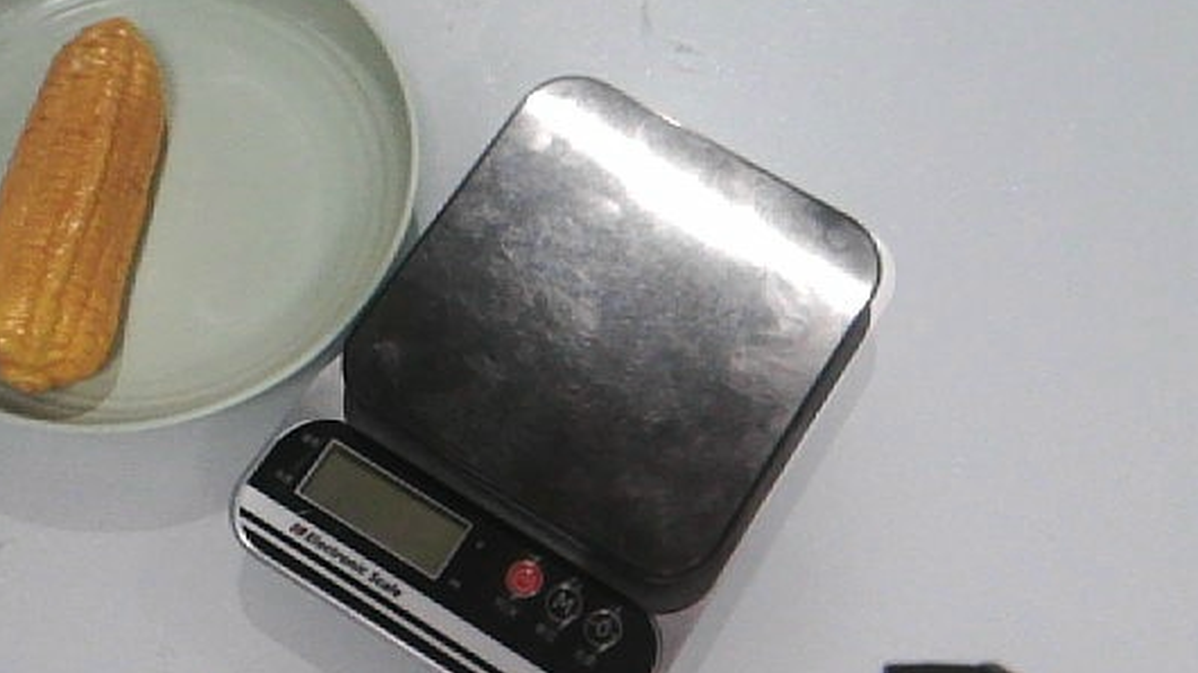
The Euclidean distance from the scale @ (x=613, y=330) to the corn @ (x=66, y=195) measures 0.180 m.
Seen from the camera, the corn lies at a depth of 0.357 m.
